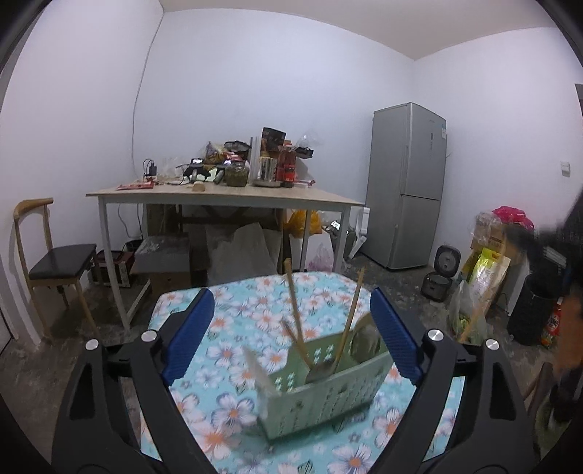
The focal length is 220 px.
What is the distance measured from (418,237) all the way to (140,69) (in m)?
3.412

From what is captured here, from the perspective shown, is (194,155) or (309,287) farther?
(194,155)

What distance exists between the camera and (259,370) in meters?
0.180

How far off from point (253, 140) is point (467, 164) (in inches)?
81.05

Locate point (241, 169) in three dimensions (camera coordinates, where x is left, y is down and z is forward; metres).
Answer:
(0.277, -0.331, 1.143)

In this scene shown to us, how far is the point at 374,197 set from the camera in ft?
7.531

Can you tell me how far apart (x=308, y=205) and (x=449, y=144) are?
2110 mm

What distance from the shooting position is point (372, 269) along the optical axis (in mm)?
2093

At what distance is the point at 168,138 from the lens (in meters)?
1.804

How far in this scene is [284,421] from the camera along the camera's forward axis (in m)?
0.189

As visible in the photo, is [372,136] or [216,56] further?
[372,136]

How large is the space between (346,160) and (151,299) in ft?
7.355

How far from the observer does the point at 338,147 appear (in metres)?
2.255

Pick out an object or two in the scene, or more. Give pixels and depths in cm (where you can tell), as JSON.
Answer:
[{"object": "pale green perforated utensil basket", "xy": [324, 397], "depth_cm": 20.0}, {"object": "white utensil", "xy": [257, 379]}, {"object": "floral tablecloth", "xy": [237, 328], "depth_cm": 43.8}, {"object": "chair", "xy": [51, 255]}, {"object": "wooden table", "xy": [226, 195], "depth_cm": 82.6}, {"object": "black bin", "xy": [532, 310]}]

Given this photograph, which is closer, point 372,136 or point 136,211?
point 136,211

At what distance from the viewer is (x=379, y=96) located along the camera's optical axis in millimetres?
2186

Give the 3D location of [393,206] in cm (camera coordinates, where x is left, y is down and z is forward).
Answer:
(-96.8, -24.6, 198.8)

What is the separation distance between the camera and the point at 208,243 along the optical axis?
1.321 metres
